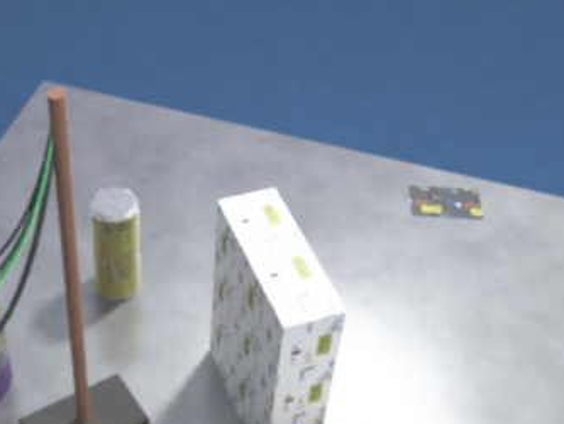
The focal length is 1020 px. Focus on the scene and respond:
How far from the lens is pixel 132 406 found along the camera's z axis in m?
1.044

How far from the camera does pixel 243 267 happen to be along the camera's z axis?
938mm

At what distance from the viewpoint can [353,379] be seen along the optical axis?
1.116 m

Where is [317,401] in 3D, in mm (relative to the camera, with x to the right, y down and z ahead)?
(31, 175, 965)

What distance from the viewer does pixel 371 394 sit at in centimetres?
110.5

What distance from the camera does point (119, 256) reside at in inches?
43.67

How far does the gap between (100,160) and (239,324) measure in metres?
0.431

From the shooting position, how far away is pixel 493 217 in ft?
4.310

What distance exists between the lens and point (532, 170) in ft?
8.310

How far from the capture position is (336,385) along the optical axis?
3.635ft

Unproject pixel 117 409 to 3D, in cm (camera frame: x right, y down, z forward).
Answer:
(-16.8, 20.3, 103.9)

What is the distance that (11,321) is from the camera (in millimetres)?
1125

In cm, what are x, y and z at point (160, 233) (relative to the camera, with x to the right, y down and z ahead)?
(-14.9, 2.7, 124.4)
